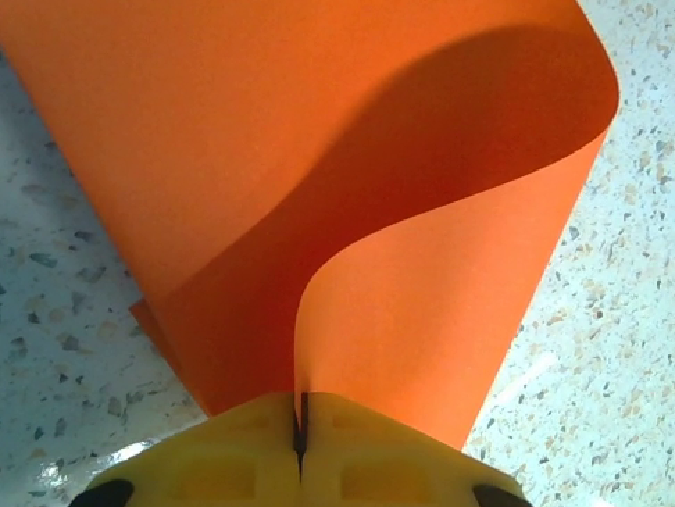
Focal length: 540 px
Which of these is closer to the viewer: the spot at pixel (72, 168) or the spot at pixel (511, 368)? The spot at pixel (72, 168) is nearer.
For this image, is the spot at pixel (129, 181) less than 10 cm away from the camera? Yes
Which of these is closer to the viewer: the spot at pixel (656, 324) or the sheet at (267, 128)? Going with the sheet at (267, 128).
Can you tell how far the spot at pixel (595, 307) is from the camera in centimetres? 14.3 cm, roughly.
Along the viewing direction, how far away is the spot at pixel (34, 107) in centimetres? Maybe 7.5 cm.
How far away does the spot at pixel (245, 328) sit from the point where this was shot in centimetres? Maybe 8.5 cm.
